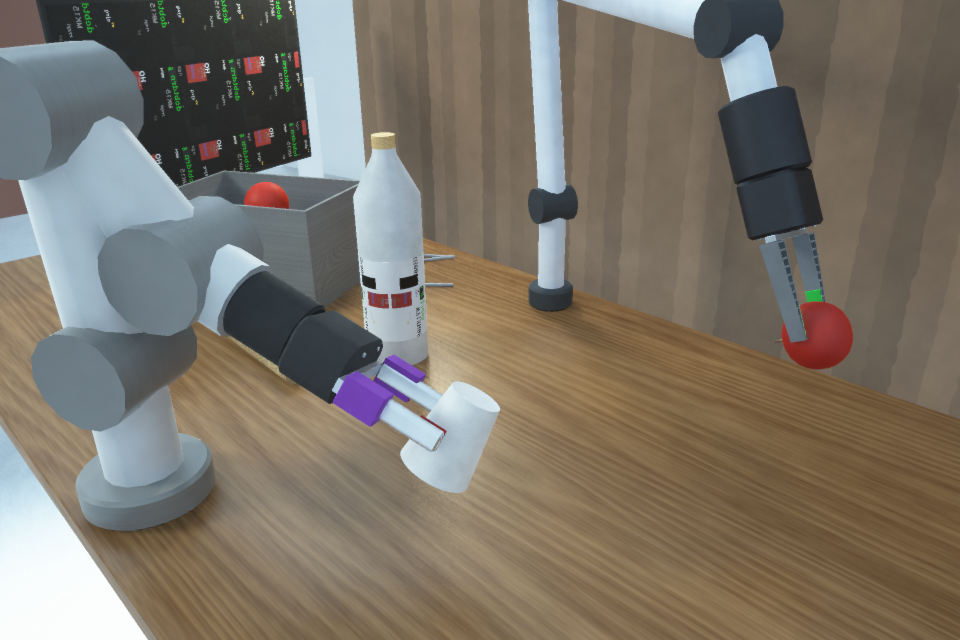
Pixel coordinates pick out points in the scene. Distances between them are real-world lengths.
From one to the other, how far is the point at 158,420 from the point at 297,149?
1.136m

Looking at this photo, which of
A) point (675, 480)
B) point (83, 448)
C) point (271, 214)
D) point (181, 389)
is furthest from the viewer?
point (271, 214)

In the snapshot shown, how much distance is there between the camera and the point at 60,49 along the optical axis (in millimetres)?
619

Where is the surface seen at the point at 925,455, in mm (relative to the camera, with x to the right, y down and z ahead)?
(492, 150, 833)

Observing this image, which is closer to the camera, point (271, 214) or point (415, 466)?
point (415, 466)

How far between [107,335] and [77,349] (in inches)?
1.05

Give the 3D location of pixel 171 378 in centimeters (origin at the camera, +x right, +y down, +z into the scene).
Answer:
(-30.5, 5.8, 74.6)

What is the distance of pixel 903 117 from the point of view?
103.6 centimetres

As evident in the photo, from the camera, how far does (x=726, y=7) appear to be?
676 mm

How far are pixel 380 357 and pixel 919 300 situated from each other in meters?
0.779

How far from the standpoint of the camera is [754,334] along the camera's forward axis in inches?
51.35

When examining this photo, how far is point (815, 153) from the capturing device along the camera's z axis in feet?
3.731

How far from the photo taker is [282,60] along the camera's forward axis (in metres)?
1.664

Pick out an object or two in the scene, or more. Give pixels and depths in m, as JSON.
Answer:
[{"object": "cup", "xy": [459, 440], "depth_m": 0.632}]

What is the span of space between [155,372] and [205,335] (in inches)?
17.99

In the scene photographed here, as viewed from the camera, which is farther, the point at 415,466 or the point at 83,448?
the point at 83,448

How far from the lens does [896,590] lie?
652 millimetres

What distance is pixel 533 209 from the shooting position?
117.0 centimetres
